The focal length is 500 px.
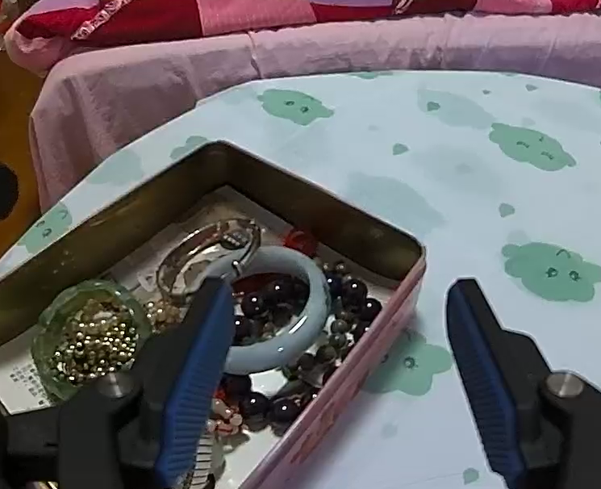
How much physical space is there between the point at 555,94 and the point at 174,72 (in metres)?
0.64

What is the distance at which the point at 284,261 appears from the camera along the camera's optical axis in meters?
0.25

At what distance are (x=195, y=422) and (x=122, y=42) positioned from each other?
87.4 cm

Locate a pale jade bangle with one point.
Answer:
(301,340)

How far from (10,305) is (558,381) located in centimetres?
23.8

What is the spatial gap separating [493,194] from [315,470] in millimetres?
214

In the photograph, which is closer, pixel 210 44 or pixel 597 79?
pixel 210 44

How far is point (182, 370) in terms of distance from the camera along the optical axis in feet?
0.28

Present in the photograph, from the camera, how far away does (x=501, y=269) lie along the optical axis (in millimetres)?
275

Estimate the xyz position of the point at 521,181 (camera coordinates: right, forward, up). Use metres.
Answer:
(0.155, 0.321, 0.041)

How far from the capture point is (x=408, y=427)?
0.22 meters

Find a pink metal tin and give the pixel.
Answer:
(334, 406)

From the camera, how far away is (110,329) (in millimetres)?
234

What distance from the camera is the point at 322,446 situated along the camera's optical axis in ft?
0.70

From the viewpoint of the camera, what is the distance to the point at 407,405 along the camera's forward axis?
22.4cm

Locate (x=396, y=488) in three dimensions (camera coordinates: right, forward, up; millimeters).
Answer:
(39, 196, -109)

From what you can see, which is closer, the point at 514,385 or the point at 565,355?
the point at 514,385

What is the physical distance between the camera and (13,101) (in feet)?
5.30

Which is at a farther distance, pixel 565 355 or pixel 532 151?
pixel 532 151
